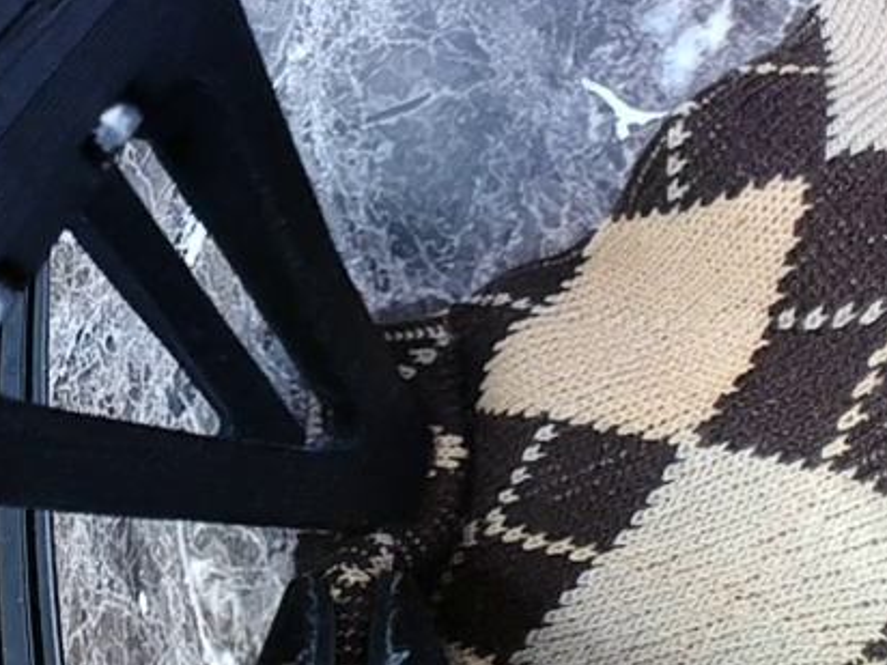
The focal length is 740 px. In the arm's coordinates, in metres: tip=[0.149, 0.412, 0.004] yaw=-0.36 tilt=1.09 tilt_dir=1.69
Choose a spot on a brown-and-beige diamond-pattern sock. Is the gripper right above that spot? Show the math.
Brown-and-beige diamond-pattern sock: at (752, 519)
Spot straight below the gripper: (351, 610)
Offset right in the picture ≈ 0.054 m
Offset up in the picture ≈ 0.007 m
Picture right, in the arm's axes = (cos(yaw), sin(yaw)) = (cos(-0.36), sin(-0.36)) = (0.936, -0.352)
Picture up, in the arm's axes = (-sin(yaw), cos(yaw)) = (0.352, 0.936)
Move = offset right · picture right + offset up · picture up = 0.054 · (0.936, -0.352) + 0.007 · (0.352, 0.936) = (0.053, -0.012) m
Target = tip + move = (0.149, 0.412) + (0.053, -0.012) = (0.202, 0.400) m
Distance to move = √(0.053² + (-0.012)²) = 0.054 m
Lined up (within 0.02 m)? 0.054 ≥ 0.02, so no
